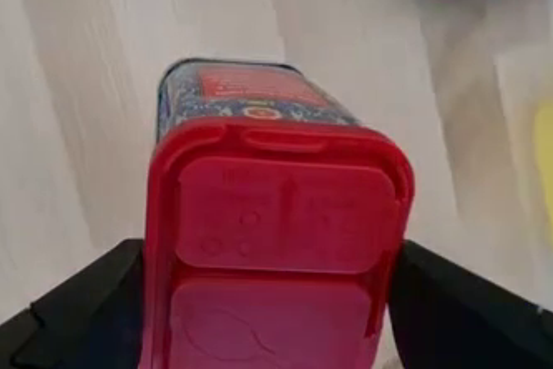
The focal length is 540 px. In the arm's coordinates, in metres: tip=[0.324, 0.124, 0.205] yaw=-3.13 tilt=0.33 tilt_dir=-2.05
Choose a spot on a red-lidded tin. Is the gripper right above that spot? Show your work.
Red-lidded tin: pixel (283, 185)
Going straight down, the gripper lands at: (272, 265)
Gap right in the image ≈ -0.003 m
Gap up in the image ≈ 0.018 m
Image right, in the arm's axes = (cos(yaw), sin(yaw)) = (cos(-3.13), sin(-3.13)) = (-1.000, -0.012)
Image up, in the arm's axes = (-sin(yaw), cos(yaw)) = (0.012, -1.000)
Move = gap right · image right + gap up · image up = -0.003 · (-1.000, -0.012) + 0.018 · (0.012, -1.000) = (0.003, -0.018) m
New position = tip + move = (0.324, 0.124) + (0.003, -0.018) = (0.327, 0.106) m
Distance to move = √(0.003² + (-0.018)²) = 0.018 m
Lined up (within 0.02 m)? 0.018 < 0.02, so yes
